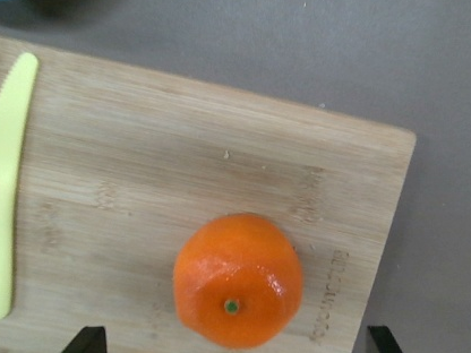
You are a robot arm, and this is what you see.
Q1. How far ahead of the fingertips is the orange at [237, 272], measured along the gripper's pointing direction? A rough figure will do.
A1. 6 cm

